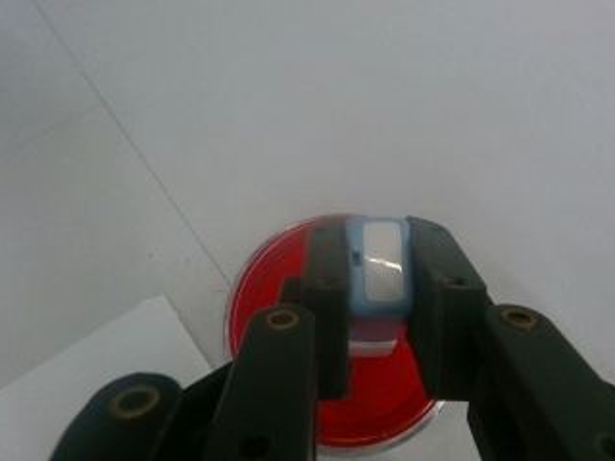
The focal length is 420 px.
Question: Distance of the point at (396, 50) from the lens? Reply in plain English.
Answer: From the lens, the point at (396, 50) is about 208 mm away.

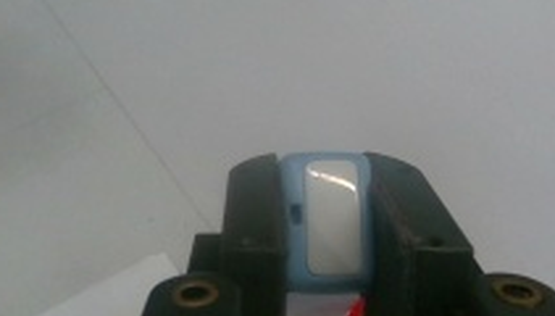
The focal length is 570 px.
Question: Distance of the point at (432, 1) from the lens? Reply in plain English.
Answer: From the lens, the point at (432, 1) is about 327 mm away.

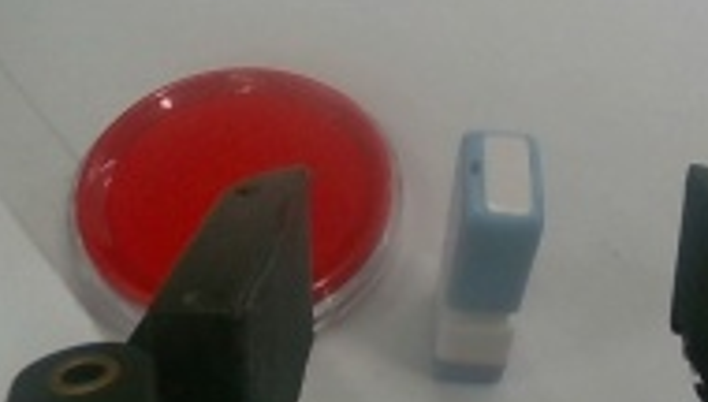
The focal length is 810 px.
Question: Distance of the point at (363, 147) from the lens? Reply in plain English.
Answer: From the lens, the point at (363, 147) is about 203 mm away.

